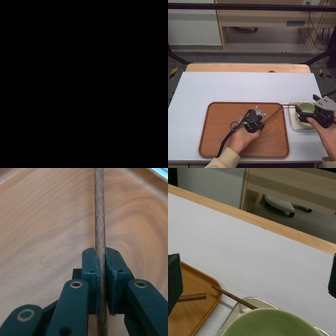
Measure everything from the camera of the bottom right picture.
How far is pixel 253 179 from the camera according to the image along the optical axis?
1.446 m

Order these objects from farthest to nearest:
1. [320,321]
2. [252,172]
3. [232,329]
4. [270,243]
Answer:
[252,172] > [270,243] > [320,321] > [232,329]

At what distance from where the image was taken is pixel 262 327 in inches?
7.57

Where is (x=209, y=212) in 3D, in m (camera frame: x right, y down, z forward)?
(-0.120, -0.111, 0.463)

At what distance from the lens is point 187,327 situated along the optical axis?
0.213m

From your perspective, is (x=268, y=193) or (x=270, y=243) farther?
(x=268, y=193)

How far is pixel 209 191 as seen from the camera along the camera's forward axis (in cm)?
163.2

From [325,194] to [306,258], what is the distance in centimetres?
109.4

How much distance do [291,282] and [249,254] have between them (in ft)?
0.337

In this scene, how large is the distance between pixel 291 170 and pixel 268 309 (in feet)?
4.330

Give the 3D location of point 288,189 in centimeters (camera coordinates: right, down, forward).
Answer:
(29.8, -51.4, 137.1)

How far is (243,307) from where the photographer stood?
9.70 inches

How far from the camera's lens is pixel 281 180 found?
1.355 m

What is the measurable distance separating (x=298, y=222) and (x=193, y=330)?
176.9cm

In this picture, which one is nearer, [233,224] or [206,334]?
[206,334]

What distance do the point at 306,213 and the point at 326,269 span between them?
1835 millimetres

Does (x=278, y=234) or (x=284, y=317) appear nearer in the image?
(x=284, y=317)

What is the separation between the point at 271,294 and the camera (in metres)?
0.286

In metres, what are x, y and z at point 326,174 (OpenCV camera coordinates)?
(0.525, -0.550, 1.202)

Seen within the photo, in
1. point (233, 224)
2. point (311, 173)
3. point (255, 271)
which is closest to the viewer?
point (255, 271)

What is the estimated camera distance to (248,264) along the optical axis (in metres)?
0.331

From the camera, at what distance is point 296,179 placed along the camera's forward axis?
1301mm

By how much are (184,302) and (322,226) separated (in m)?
1.883
